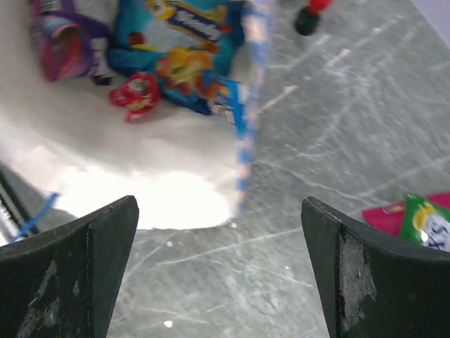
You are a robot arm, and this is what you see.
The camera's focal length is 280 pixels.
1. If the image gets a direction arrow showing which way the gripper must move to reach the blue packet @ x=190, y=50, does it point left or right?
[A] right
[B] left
B
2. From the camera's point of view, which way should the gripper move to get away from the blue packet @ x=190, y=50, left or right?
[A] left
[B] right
B
